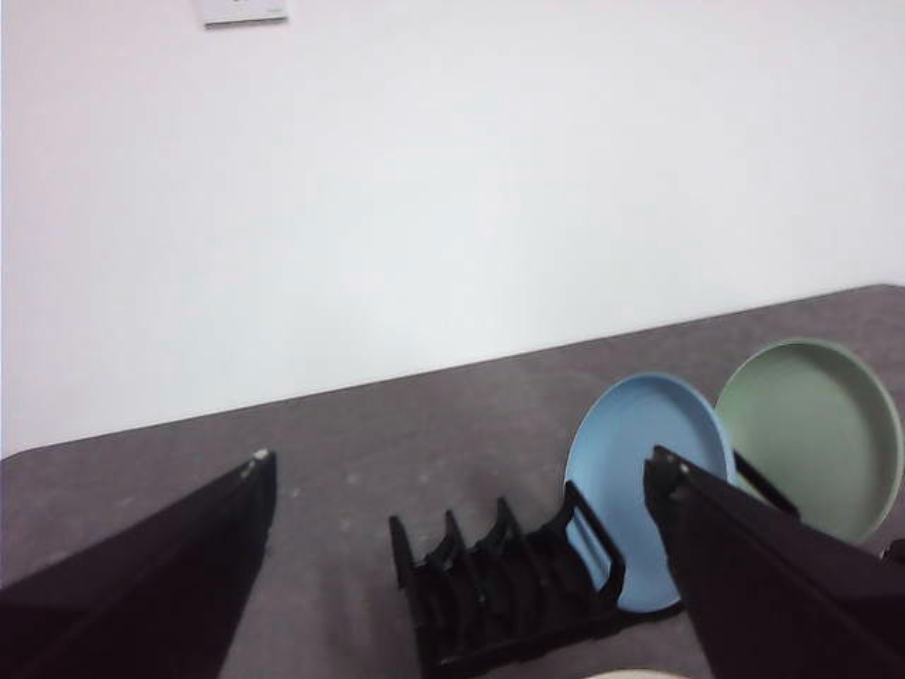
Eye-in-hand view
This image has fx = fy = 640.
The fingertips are 40.4 cm off the work surface.
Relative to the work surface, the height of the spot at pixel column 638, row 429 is 11.7 cm.
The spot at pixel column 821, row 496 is 7.1 cm above the work surface.
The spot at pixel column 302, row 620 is 0.0 cm above the work surface.
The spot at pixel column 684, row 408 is 16.2 cm above the work surface.
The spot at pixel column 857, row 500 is 9.0 cm above the work surface.
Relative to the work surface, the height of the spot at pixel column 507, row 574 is 2.8 cm.
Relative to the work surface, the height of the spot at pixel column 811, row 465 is 8.4 cm.
